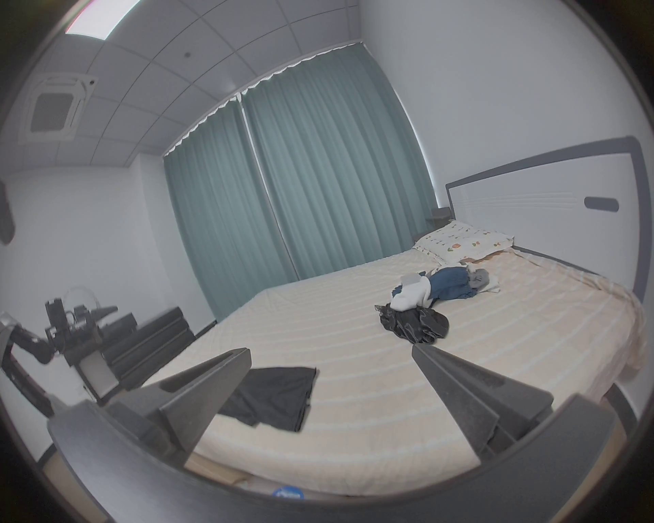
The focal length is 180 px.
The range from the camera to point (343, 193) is 173.2 cm.
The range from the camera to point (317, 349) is 61.1 cm.
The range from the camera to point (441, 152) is 113.9 cm.
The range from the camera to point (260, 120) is 163.7 cm.
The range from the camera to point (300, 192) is 179.9 cm.
